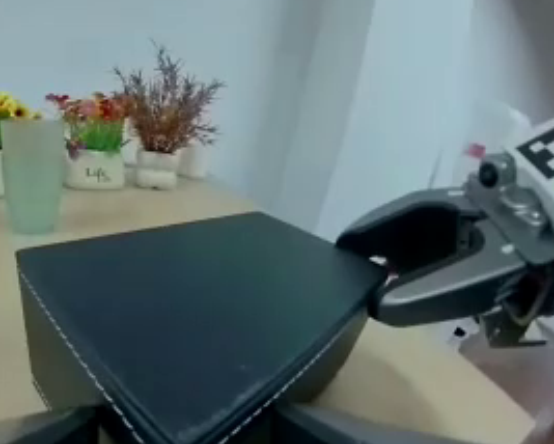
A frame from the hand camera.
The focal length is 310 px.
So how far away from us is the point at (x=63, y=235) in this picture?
Looks like 0.332 m.
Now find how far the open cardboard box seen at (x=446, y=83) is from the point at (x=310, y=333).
This photo doesn't show any open cardboard box.
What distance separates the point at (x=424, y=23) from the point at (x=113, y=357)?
Estimated: 1.305 m.
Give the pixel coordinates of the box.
(x=208, y=337)
